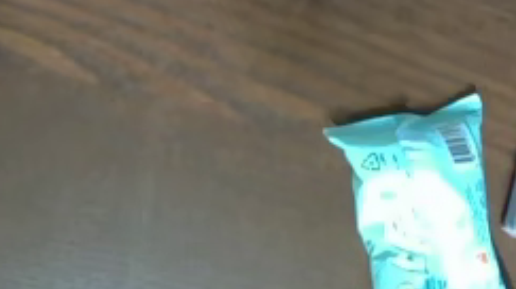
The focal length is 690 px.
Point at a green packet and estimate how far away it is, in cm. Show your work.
Pixel: (415, 154)
Edges: (365, 246), (487, 218)
Size in pixels = sqrt((487 - 365)^2 + (246 - 218)^2) = 125 px
True size: about 6.3 cm
Depth = focal length * true size / size in pixels = 690 * 6.3 / 125 = 34.8 cm
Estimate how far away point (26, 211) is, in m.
0.336
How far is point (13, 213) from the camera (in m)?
0.334
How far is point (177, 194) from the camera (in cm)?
34.8
